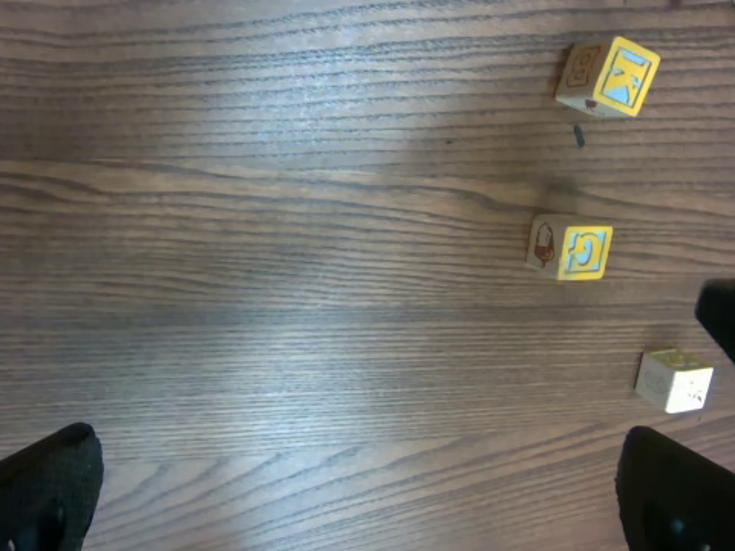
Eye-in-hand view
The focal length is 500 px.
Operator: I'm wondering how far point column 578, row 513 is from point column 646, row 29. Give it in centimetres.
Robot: around 33.4 centimetres
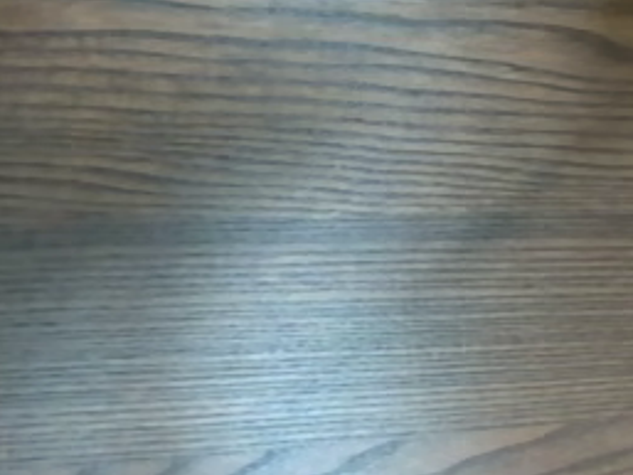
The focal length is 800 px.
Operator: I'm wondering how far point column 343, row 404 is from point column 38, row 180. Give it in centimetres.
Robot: around 13.2 centimetres
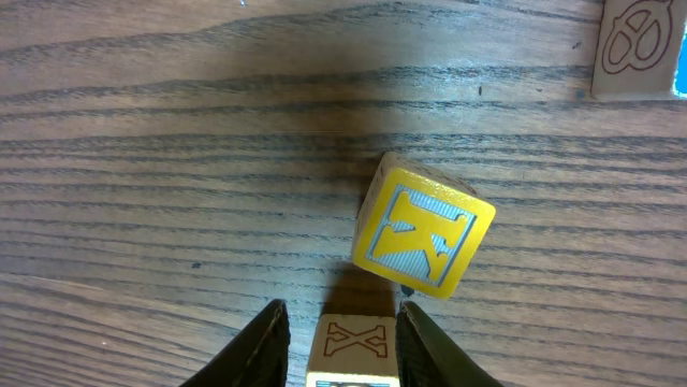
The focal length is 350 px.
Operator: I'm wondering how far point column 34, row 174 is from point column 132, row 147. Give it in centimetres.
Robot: around 4.2 centimetres
